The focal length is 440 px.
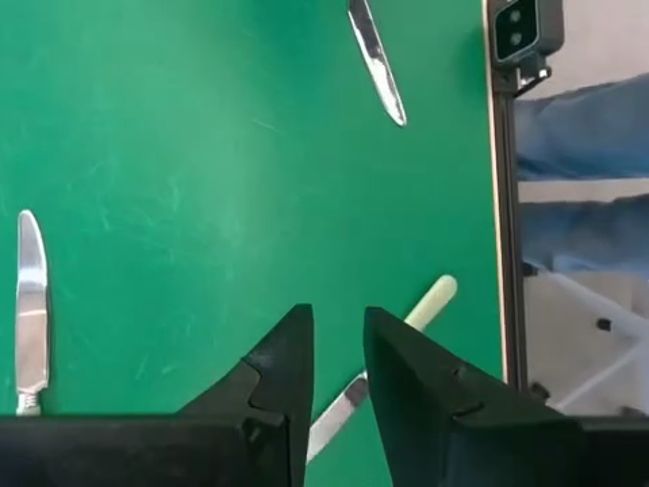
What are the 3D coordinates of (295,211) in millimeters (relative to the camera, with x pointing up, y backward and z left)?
(24, -327, 22)

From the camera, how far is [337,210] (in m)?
0.338

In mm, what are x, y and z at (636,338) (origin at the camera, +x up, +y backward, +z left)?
(-316, -1492, -1028)

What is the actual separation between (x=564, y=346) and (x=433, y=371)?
1557mm

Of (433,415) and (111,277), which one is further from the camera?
(111,277)

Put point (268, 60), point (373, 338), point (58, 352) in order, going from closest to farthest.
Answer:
point (373, 338) → point (58, 352) → point (268, 60)

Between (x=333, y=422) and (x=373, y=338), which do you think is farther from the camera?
(x=333, y=422)

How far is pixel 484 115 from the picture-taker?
1.254 ft

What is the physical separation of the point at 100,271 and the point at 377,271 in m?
0.201

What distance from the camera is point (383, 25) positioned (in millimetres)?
353

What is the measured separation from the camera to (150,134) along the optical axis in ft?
0.974

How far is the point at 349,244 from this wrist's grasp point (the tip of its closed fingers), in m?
0.232

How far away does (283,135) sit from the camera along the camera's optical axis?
1.069ft

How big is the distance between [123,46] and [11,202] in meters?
0.128

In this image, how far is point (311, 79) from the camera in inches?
13.13

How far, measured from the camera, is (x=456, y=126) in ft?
1.222

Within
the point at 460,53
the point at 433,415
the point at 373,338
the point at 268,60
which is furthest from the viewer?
the point at 460,53

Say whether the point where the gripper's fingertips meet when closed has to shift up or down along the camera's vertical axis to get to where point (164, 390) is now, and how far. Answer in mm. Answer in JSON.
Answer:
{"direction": "down", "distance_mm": 82}

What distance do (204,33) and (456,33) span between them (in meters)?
0.208

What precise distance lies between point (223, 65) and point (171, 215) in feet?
0.378

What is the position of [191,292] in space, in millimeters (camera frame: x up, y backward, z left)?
(-35, -303, 94)

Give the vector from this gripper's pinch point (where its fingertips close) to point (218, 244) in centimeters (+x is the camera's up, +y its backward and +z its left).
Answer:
(2.0, -20.0, 8.0)

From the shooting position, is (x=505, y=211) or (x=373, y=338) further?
(x=505, y=211)

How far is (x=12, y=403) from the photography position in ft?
0.878

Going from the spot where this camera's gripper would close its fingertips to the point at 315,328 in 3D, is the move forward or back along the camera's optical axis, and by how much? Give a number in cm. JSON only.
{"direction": "forward", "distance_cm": 22.1}

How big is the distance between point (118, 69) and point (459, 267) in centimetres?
29.8

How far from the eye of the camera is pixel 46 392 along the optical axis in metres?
0.274
